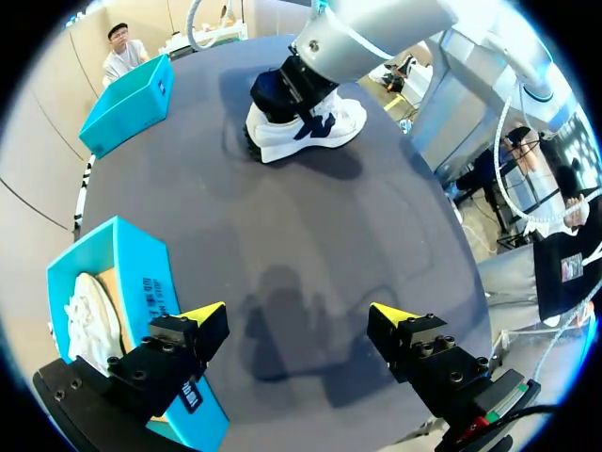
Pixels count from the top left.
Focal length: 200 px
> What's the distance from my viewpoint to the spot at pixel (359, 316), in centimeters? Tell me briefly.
Depth: 30.6 centimetres.
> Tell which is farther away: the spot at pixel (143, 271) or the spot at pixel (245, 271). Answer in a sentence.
The spot at pixel (245, 271) sits farther back.
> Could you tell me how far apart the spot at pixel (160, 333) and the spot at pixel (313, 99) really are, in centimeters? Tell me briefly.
approx 31.2 centimetres
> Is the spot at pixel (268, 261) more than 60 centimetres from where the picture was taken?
no
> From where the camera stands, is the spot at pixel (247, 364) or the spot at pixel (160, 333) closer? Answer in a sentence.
The spot at pixel (160, 333) sits closer.
